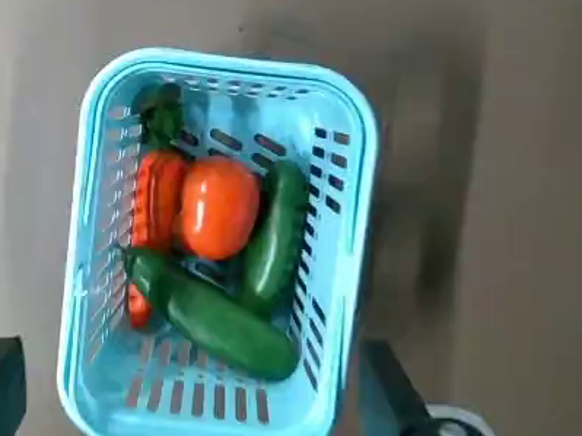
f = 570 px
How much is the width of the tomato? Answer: around 7cm
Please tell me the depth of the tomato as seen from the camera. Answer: around 46cm
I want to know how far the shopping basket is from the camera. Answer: around 40cm
